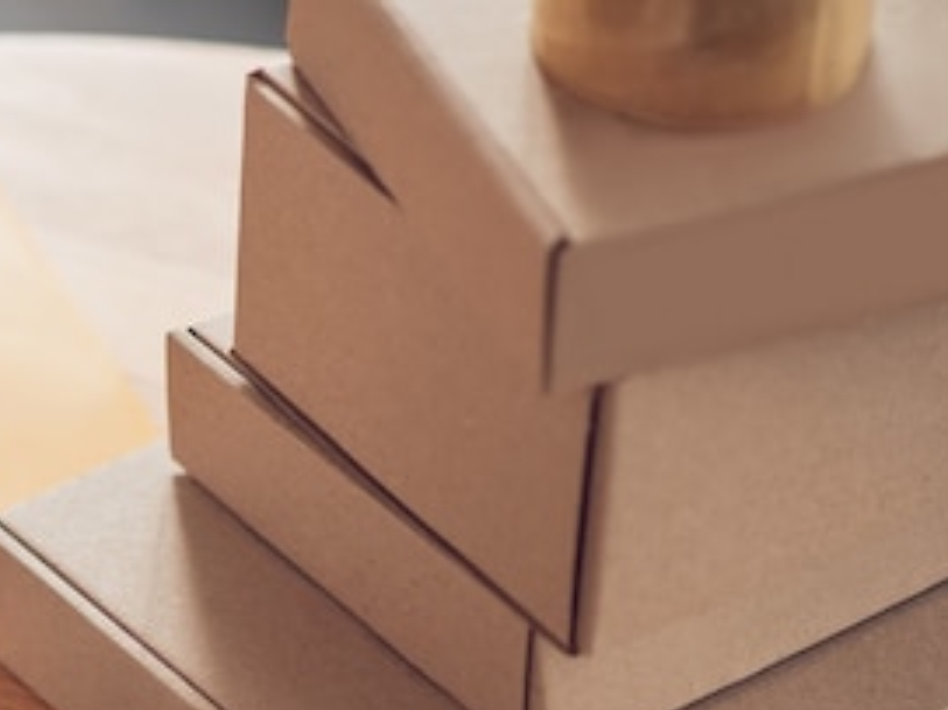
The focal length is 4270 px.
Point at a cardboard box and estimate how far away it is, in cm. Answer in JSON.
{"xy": [400, 361], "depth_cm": 123.1}
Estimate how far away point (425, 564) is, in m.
1.247
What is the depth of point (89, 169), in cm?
157.5
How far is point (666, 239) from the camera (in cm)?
113.1
